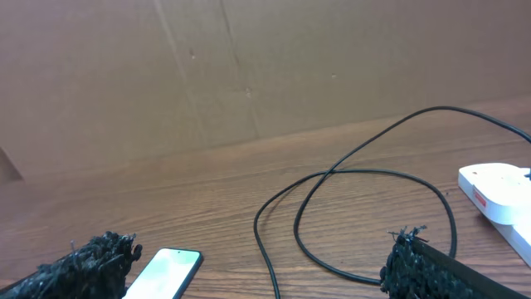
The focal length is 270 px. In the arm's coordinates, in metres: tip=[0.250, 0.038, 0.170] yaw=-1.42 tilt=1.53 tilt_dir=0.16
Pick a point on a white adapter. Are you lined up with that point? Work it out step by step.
White adapter: at (494, 183)
Where the gripper would land if lowered vertically: below the image
Error right in the image ≈ 0.201 m
Error up in the image ≈ 0.154 m
Image right, in the arm's axes = (cos(yaw), sin(yaw)) = (cos(-1.42), sin(-1.42)) = (0.150, -0.989)
Image up, in the arm's axes = (-sin(yaw), cos(yaw)) = (0.989, 0.150)
Move = error right × image right + error up × image up = 0.201 × (0.150, -0.989) + 0.154 × (0.989, 0.150) = (0.182, -0.176) m
New position = tip + move = (0.250, 0.038) + (0.182, -0.176) = (0.432, -0.138) m
Distance to move = √(0.182² + (-0.176)²) = 0.253 m
Lined up (within 0.02 m)? 0.253 ≥ 0.02, so no
